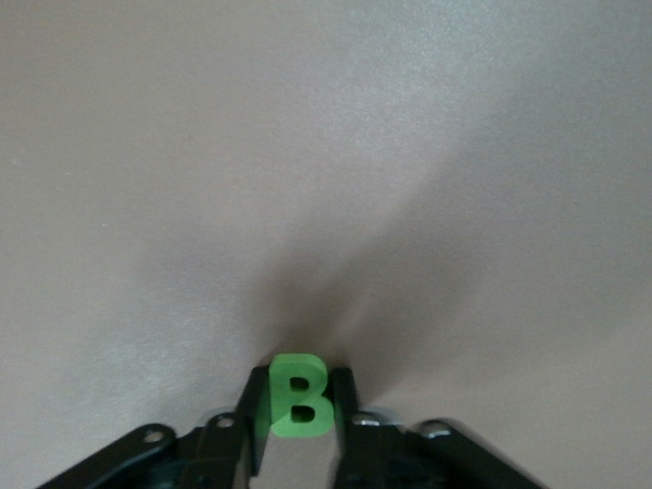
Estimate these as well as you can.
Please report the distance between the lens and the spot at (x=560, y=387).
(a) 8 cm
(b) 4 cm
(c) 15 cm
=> c
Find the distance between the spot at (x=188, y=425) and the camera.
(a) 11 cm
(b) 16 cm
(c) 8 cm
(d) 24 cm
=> b
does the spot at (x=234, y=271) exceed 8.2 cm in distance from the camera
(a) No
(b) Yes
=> b
